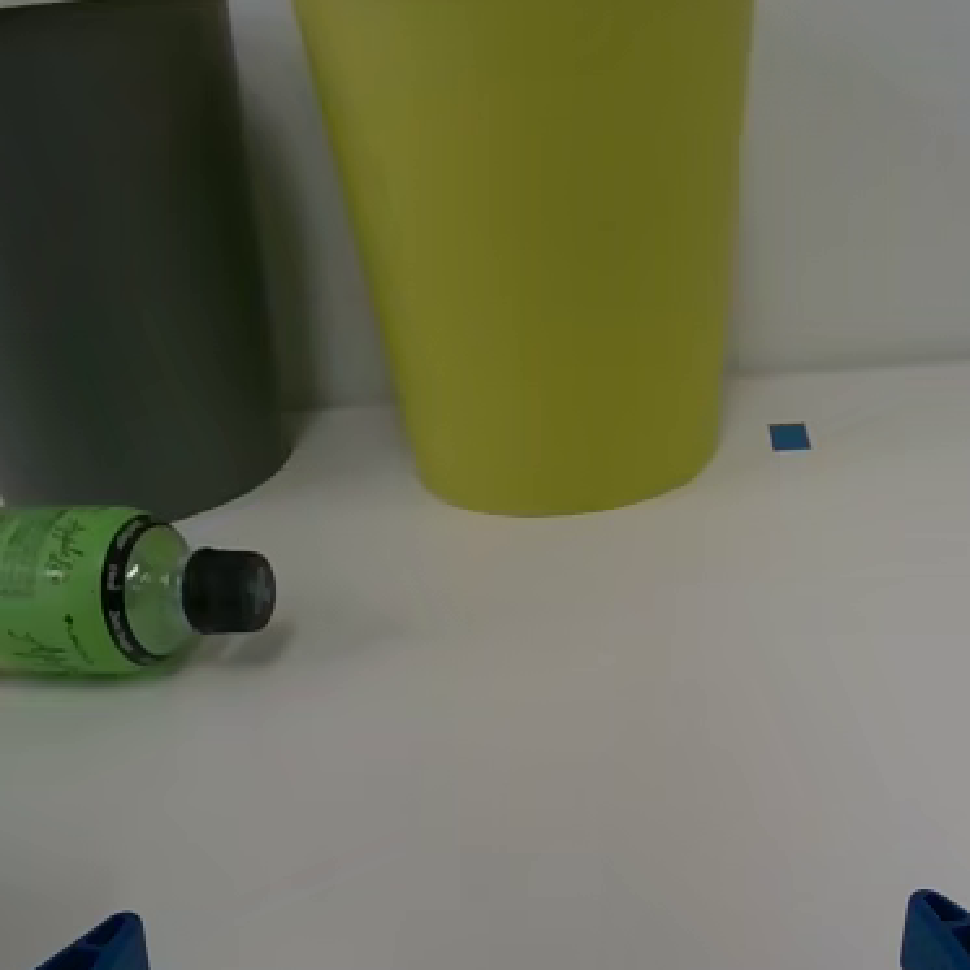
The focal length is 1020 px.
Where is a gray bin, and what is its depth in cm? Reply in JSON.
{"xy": [81, 250], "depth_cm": 44.0}
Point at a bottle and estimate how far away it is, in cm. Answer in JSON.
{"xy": [42, 591], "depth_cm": 35.8}
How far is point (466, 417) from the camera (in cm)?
46.1
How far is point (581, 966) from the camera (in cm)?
25.3
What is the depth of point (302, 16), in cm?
40.1
